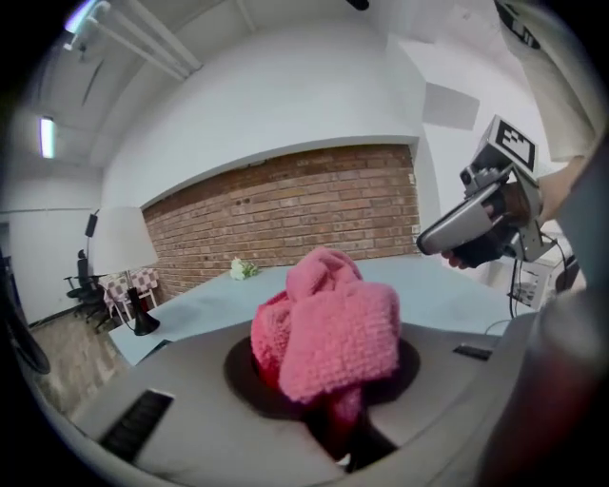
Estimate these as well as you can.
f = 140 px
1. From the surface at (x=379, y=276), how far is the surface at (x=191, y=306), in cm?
73.5 cm.
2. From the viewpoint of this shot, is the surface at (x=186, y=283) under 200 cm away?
Yep.
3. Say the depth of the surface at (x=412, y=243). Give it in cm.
75.9 cm.
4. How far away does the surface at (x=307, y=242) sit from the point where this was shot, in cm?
83.3 cm.
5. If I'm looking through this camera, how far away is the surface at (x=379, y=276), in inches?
21.4 in.
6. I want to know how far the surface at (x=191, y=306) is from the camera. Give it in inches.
16.1 in.
